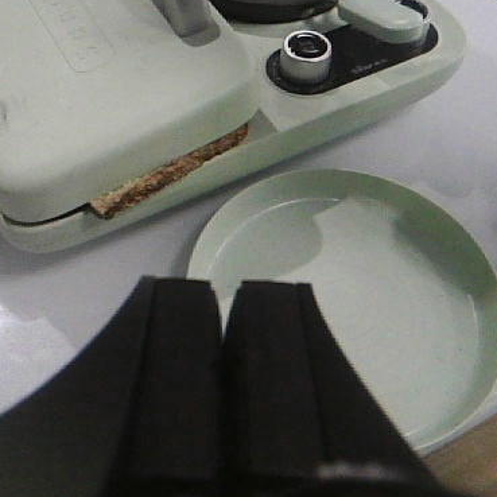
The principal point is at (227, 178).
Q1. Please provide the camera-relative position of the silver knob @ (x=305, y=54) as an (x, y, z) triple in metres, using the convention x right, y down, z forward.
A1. (0.051, -0.081, 0.431)

